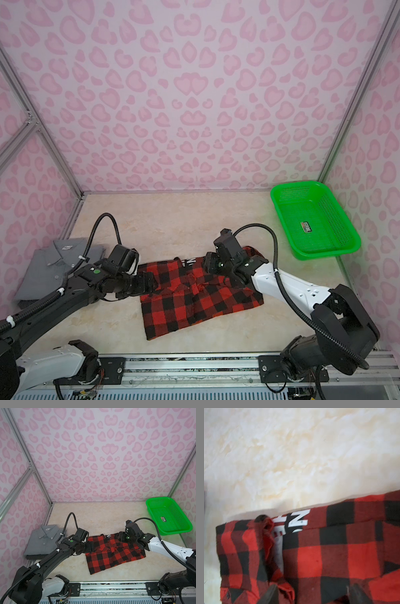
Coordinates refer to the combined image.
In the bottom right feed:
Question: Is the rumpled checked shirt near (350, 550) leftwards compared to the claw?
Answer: no

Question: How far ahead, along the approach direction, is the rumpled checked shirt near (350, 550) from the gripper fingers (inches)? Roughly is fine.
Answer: ~3 inches

